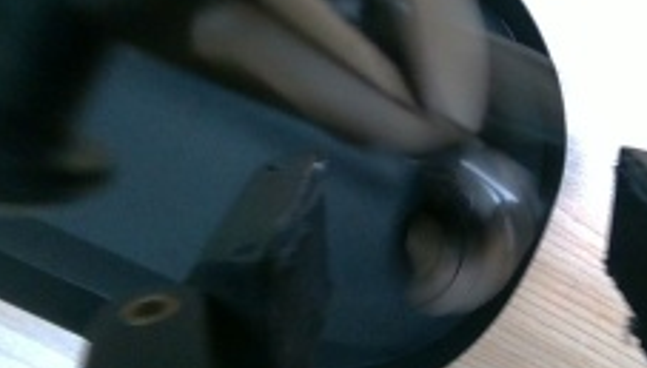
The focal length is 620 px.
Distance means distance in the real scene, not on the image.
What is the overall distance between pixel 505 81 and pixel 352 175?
59 mm

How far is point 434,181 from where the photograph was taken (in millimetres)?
199

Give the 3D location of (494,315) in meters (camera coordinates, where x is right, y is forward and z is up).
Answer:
(0.057, 0.200, -0.043)

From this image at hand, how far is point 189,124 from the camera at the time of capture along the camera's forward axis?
21.8 centimetres

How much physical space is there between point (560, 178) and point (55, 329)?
0.178 meters

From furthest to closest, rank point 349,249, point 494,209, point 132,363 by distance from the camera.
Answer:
point 349,249, point 494,209, point 132,363

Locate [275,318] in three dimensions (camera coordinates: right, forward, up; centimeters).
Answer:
(-0.5, 7.4, -1.5)

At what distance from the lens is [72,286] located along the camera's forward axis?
22.6cm

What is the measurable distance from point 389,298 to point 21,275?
0.126m

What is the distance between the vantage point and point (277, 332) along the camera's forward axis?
2.91 inches

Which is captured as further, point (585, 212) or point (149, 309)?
point (585, 212)

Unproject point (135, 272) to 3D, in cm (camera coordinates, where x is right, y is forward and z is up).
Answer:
(-6.2, 22.2, -3.0)

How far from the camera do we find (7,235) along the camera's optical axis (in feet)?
0.757

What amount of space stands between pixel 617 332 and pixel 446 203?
0.231ft

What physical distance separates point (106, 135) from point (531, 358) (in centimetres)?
16.1

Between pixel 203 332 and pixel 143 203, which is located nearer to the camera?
pixel 203 332

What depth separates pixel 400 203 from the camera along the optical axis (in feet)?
0.672

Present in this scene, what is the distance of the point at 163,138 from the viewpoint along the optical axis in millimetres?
220

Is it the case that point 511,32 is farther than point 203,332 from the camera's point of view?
Yes

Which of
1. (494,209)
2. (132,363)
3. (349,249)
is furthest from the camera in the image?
(349,249)

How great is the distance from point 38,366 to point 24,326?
1.4 cm

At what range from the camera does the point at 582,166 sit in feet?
0.638

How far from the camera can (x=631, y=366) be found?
19.2cm
